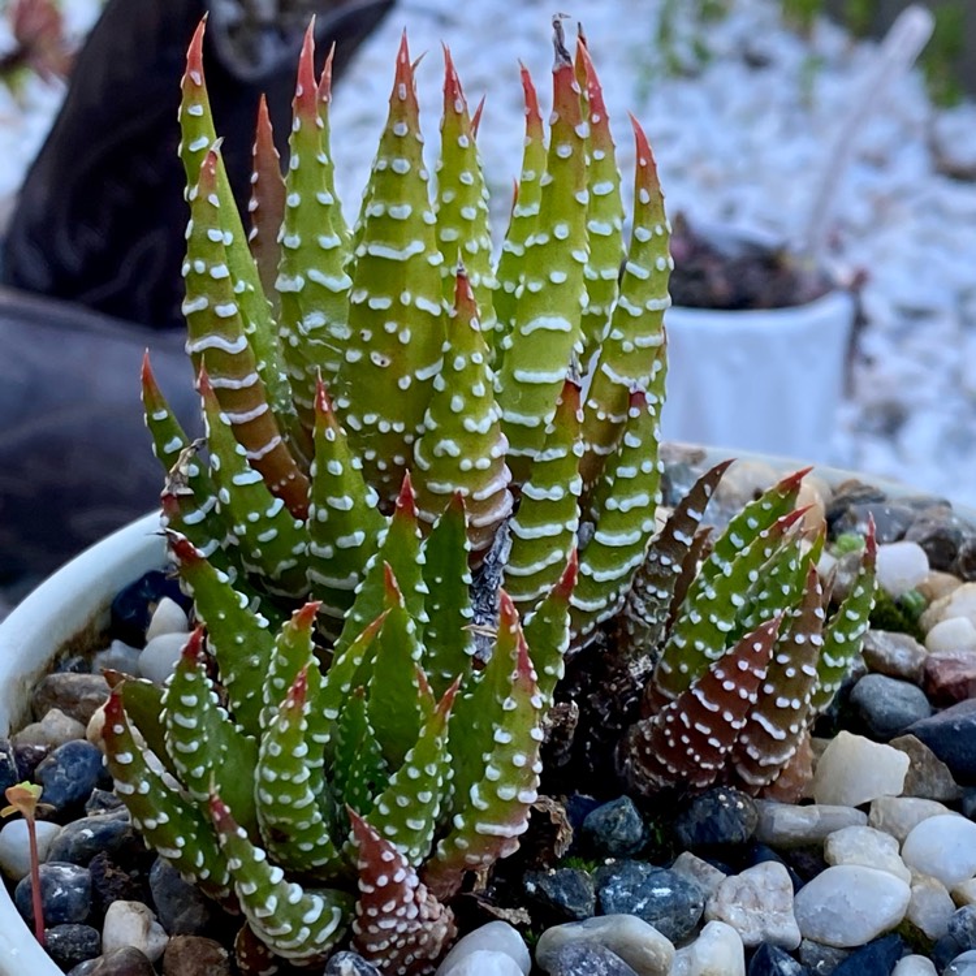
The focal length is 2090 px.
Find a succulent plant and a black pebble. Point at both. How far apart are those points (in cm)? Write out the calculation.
Succulent plant: at (732, 643), depth ≈ 33.0 cm
Black pebble: at (717, 820), depth ≈ 32.4 cm
Gap in the image plane ≈ 2.7 cm
Depth gap = 33.0 - 32.4 = 0.6 cm
Straight-line distance = sqrt(gap in the image plane^2 + depth gap^2) = sqrt(2.7^2 + 0.6^2) = 2.8 cm
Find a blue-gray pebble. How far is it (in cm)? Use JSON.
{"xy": [651, 897], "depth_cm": 31.0}
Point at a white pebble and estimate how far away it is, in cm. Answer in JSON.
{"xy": [850, 905], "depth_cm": 31.4}
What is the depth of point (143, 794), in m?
0.284
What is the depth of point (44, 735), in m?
0.344
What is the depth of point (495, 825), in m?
0.286
